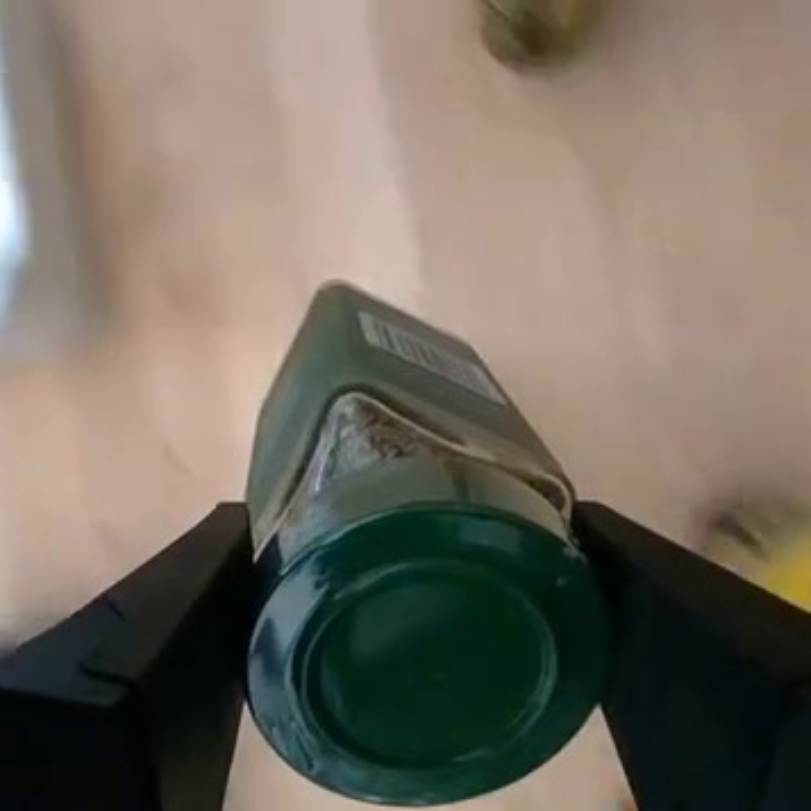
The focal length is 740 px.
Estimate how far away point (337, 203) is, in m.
0.335
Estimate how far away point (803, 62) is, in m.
0.290
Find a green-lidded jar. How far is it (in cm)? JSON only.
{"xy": [430, 655], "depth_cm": 8.1}
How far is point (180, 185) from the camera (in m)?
0.354
